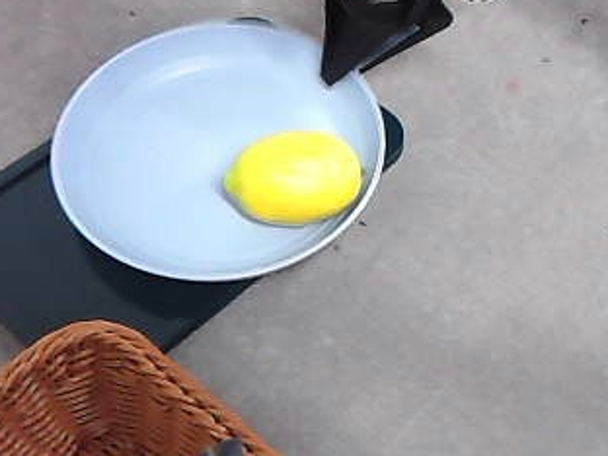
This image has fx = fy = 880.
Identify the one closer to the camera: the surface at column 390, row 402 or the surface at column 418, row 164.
The surface at column 390, row 402, it seems.

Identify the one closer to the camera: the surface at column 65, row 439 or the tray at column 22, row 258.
The surface at column 65, row 439, it seems.

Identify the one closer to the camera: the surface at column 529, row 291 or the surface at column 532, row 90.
The surface at column 529, row 291, it seems.

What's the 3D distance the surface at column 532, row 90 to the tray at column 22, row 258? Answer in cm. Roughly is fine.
approx 36 cm

